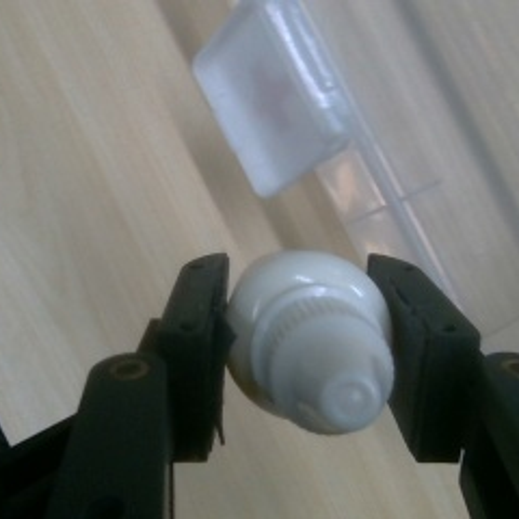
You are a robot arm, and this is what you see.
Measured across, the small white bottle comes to 2.7 cm.
